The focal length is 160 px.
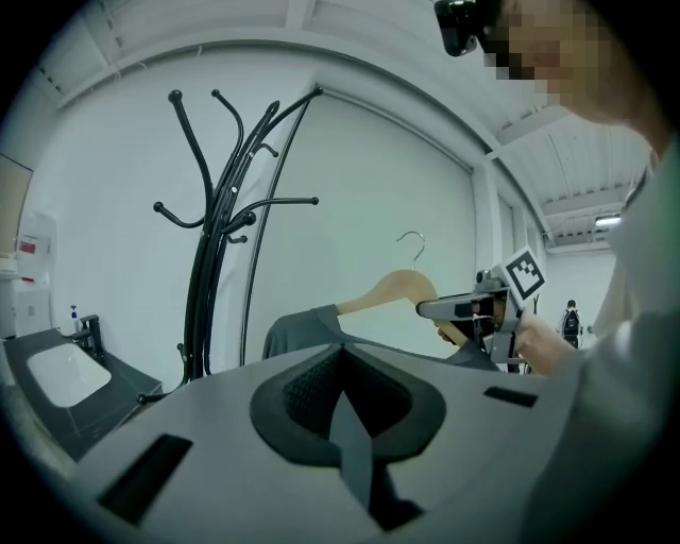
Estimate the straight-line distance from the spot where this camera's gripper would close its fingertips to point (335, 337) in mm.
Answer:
148

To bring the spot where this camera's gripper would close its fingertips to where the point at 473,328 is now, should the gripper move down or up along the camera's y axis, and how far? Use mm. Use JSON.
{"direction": "down", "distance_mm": 38}

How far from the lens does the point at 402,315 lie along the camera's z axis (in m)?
0.857

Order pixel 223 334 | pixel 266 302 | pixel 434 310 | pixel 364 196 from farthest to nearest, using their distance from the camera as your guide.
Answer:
1. pixel 364 196
2. pixel 266 302
3. pixel 223 334
4. pixel 434 310

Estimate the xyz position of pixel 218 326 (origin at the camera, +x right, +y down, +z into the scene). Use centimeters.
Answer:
(-43.0, 19.7, 46.5)

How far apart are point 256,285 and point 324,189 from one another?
0.571 meters

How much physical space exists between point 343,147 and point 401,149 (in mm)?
445

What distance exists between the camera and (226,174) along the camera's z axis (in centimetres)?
26.2

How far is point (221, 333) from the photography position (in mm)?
467

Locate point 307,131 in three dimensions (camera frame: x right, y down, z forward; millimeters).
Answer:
(-194, -807, 745)

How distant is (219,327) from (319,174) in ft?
2.695

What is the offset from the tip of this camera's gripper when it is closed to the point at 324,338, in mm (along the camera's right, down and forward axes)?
(-35, 58, 140)

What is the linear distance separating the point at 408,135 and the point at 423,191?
50.5cm

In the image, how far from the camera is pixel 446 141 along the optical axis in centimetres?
101.0

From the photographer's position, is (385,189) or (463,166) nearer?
(385,189)

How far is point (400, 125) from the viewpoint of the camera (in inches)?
37.26

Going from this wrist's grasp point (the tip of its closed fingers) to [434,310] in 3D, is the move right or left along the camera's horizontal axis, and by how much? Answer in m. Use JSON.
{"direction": "right", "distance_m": 0.125}

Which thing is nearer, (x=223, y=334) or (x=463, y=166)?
(x=223, y=334)

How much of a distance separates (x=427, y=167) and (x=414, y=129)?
0.358 metres

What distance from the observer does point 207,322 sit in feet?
0.832

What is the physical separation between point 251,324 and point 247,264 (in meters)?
0.276

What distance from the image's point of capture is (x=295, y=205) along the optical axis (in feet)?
2.376

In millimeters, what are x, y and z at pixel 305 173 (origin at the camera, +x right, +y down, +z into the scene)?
(-183, -497, 739)

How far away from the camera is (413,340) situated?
883 millimetres

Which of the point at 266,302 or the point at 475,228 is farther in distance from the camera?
the point at 475,228

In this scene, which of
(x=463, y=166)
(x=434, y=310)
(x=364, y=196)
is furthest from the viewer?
(x=463, y=166)

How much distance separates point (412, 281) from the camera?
24.1 centimetres
